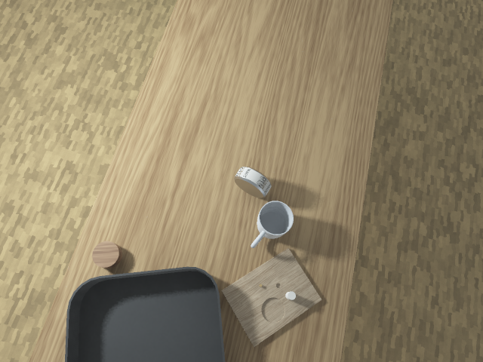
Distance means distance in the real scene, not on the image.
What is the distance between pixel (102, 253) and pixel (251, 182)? 35.9 centimeters
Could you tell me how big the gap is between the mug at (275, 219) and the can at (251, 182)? 2.4 centimeters
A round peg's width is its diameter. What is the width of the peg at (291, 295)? 1.7 centimeters
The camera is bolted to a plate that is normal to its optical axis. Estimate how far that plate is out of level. 19 degrees
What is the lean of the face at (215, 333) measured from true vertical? 90 degrees
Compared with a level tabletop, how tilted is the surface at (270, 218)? 0 degrees
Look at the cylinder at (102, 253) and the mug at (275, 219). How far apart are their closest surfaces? 28.7 centimeters
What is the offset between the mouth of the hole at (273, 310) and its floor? 0.5 centimeters
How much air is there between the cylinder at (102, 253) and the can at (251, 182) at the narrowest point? 29.8 centimeters
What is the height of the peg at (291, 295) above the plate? 2.8 centimeters
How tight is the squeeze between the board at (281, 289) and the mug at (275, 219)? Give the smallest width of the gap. 3.2 centimeters
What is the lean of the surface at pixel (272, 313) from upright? 90 degrees
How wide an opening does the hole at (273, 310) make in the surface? 5.2 centimeters
